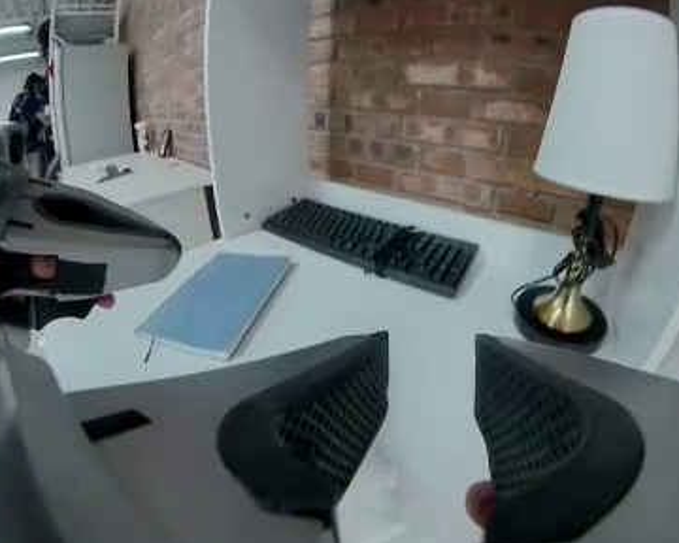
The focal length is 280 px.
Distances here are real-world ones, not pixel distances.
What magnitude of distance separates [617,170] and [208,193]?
1192 mm

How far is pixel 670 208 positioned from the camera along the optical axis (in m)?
0.153

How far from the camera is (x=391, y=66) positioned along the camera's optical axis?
0.487m

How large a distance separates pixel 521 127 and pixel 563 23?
0.196 meters

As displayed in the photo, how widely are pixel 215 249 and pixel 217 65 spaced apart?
1.107 feet

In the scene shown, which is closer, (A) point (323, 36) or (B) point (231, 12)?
(B) point (231, 12)

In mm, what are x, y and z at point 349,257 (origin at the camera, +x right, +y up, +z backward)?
(17, 23, -492)

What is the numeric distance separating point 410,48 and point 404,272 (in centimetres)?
44.0

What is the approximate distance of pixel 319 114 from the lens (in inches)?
26.74

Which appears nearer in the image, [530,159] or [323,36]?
[530,159]

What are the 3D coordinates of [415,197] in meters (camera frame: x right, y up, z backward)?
(0.163, 0.161, -0.595)

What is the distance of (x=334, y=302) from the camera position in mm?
426

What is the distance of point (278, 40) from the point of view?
479 millimetres

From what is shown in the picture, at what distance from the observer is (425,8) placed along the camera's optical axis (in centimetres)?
37.8

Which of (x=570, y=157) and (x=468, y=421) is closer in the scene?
(x=570, y=157)

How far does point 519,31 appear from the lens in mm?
293

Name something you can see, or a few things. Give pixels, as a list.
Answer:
- tissue pack (374, 500)

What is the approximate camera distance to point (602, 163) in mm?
156
